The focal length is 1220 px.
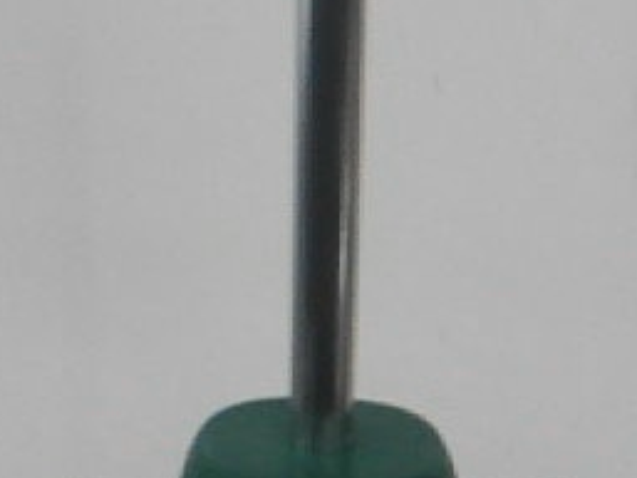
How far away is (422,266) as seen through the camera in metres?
0.247

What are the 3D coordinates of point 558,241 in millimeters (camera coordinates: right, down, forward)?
(47, 1, 243)

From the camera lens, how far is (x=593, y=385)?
0.242m

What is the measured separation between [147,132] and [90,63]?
0.062 ft

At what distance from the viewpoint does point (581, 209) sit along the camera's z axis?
0.796ft

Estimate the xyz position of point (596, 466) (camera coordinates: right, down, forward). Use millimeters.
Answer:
(55, 45, 242)

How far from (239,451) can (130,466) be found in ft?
0.502

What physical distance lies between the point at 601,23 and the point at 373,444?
0.159 meters

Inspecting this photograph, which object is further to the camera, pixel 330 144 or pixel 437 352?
pixel 437 352

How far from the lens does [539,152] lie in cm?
24.4

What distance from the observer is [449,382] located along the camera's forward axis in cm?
24.6

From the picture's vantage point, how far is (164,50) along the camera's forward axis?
25.4 centimetres

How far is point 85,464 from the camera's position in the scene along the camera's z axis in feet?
0.841

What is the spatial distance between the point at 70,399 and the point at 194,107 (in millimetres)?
66

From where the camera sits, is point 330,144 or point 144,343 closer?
point 330,144

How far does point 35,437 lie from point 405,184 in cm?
9.3

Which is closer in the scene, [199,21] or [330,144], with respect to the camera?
[330,144]

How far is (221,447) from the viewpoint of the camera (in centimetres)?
10.9

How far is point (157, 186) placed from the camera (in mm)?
254

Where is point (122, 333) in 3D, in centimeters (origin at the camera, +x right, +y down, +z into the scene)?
(-4.1, 2.0, 25.5)

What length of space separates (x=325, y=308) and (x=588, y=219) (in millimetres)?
148
